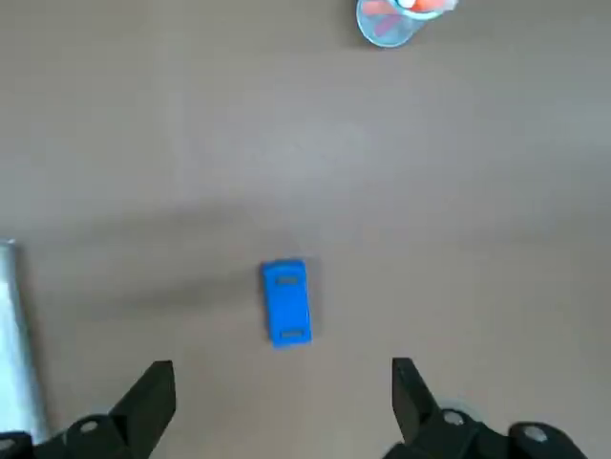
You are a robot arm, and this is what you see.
Q1. What lateral correction lines the TCP up with the blue eraser seen at 284,279?
A1. left by 0.020m

Q2. Distance from the jaw tips to the blue eraser seen at 284,279 along the approach axis?
A2. 0.314m

